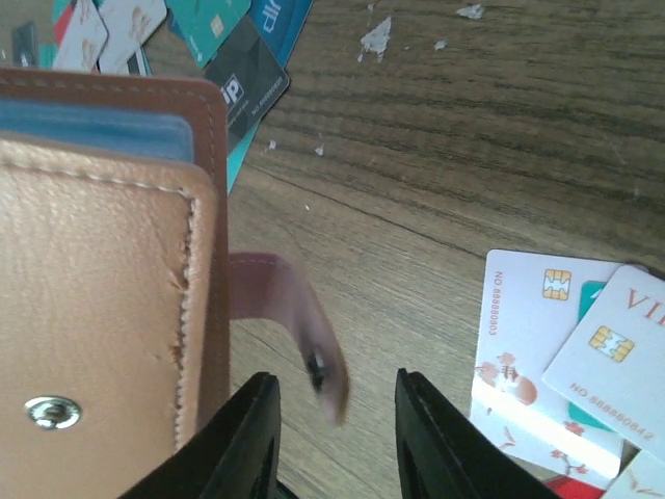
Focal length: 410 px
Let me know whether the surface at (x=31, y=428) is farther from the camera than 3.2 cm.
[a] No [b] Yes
b
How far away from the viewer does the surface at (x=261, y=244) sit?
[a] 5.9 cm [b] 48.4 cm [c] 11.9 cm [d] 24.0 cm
d
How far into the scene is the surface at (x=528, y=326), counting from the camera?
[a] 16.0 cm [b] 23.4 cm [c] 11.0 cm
a
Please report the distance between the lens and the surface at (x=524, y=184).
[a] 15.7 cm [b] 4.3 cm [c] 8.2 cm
a
